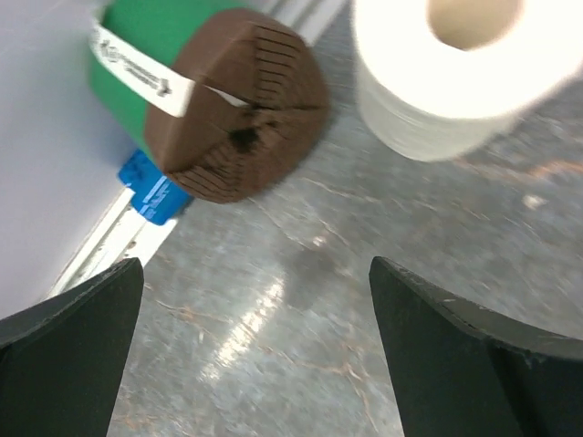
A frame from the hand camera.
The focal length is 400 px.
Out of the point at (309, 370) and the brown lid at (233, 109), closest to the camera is the brown lid at (233, 109).
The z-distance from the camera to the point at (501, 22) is 17.8 cm.
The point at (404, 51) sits 18.0 cm from the camera.
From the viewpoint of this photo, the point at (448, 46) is 17.7 cm away.
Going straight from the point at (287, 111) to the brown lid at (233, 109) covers 3.8 cm.
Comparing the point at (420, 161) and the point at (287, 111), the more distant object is the point at (420, 161).
